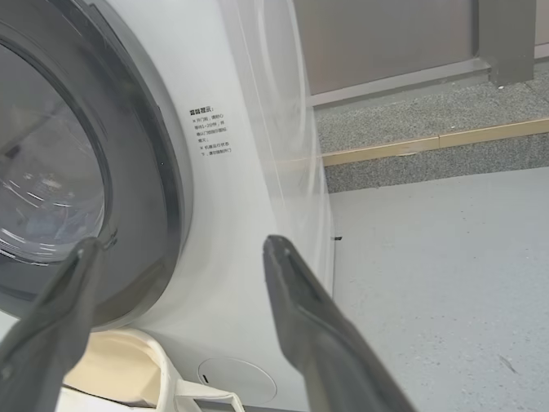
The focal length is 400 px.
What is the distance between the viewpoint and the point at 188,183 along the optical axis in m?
0.38

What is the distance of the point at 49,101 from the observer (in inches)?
14.94

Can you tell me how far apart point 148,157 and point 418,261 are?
26.10 inches

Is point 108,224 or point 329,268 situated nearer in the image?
point 108,224

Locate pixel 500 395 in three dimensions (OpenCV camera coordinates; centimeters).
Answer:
(30.0, 25.6, 62.1)

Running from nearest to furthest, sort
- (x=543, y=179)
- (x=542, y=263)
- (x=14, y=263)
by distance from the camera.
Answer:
(x=14, y=263)
(x=542, y=263)
(x=543, y=179)

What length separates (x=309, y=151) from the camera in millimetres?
703

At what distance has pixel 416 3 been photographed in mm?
1178

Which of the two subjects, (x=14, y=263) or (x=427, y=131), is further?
(x=427, y=131)

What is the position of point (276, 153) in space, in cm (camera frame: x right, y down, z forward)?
(0.0, -5.7, 44.9)

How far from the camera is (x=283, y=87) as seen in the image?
0.52 metres

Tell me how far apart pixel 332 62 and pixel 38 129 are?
1.01 metres

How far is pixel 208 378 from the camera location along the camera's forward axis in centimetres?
58.4

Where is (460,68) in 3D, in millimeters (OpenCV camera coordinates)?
(513, -388, 1244)

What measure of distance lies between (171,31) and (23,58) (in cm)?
15.7

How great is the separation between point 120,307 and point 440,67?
1162 mm

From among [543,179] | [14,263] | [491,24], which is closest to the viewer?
[14,263]

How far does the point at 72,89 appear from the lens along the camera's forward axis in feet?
1.11

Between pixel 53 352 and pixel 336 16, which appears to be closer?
pixel 53 352

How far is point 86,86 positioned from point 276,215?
22.3 centimetres

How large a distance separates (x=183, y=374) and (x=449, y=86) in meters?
1.09

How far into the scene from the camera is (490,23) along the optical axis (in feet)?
3.92

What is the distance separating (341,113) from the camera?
50.05 inches
